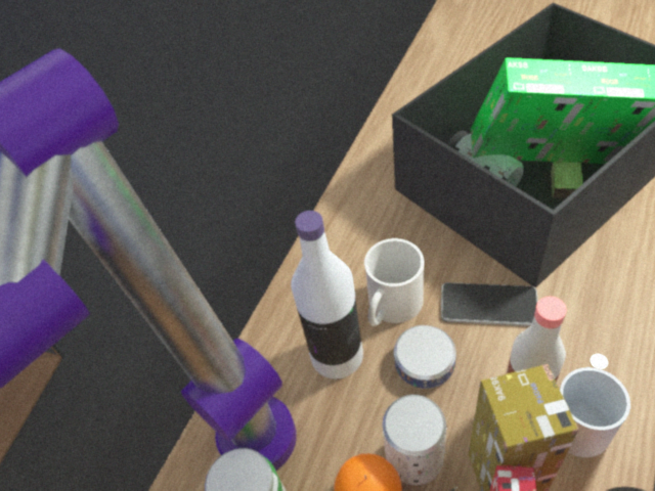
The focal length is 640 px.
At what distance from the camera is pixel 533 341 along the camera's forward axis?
70.5cm

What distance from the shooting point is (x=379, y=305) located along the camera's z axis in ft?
3.030

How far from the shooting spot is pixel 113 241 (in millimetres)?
559

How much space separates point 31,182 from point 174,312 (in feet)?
0.622

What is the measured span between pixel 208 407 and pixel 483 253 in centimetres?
52.0

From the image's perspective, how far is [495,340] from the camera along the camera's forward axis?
90.9 cm

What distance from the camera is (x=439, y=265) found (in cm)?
100.2

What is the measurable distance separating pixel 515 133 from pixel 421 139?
151 millimetres

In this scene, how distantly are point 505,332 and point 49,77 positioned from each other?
68.3 centimetres

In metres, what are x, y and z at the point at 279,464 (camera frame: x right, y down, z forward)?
(-0.061, 0.283, 0.820)

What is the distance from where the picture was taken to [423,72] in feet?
4.289

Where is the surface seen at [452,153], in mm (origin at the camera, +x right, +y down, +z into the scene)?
(182, -133, 917)

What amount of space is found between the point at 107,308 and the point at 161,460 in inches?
21.20

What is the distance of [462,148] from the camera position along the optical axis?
107.2cm

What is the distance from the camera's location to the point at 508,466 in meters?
0.628

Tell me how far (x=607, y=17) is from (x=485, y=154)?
0.567m

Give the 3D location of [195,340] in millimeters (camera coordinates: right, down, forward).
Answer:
(-133, 96, 645)

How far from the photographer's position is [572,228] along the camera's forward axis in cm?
91.1
